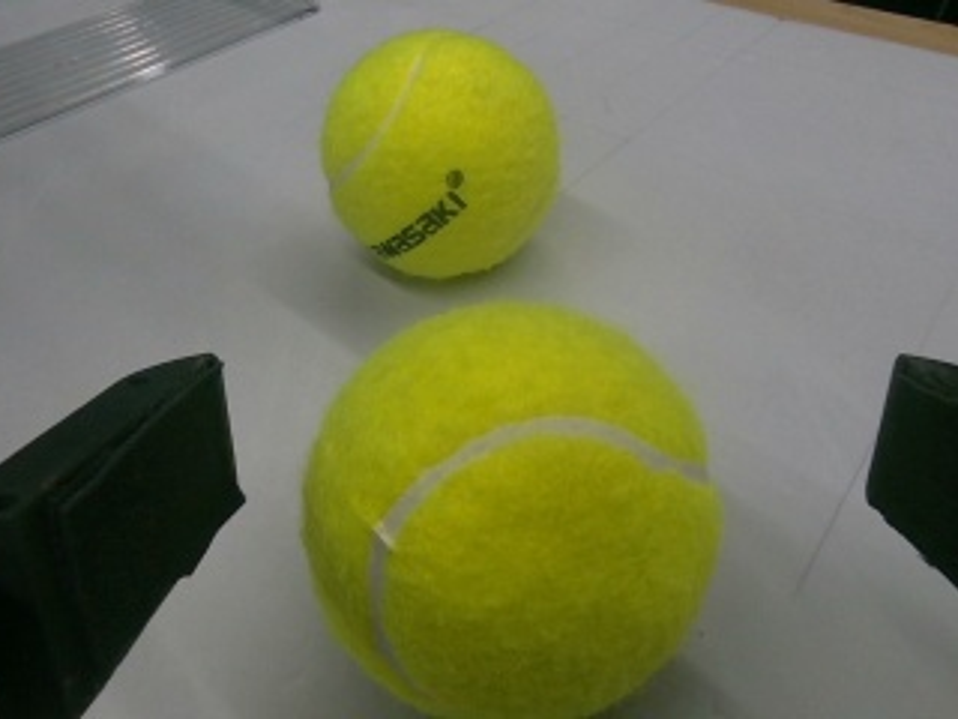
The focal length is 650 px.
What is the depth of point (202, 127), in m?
0.27
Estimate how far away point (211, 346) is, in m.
0.18
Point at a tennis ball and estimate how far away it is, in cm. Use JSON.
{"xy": [441, 133], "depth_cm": 15.3}
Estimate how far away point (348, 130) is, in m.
0.16
